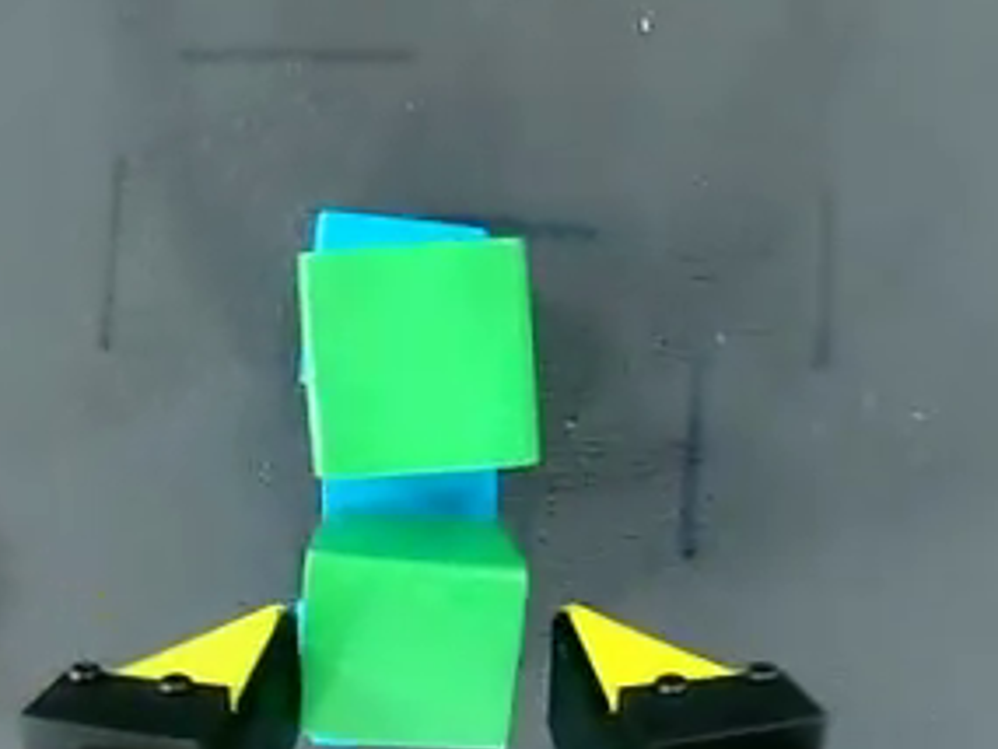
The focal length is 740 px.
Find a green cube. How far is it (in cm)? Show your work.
Location: (414, 330)
Edges: (411, 245), (426, 472)
Size in the image = sqrt((426 - 411)^2 + (472 - 245)^2) = 227 px
Real size: about 2.9 cm
Distance = focal length * real size / size in the image = 740 * 2.9 / 227 = 9.5 cm
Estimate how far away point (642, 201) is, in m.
0.150
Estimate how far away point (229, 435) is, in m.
0.149
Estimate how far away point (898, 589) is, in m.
0.152
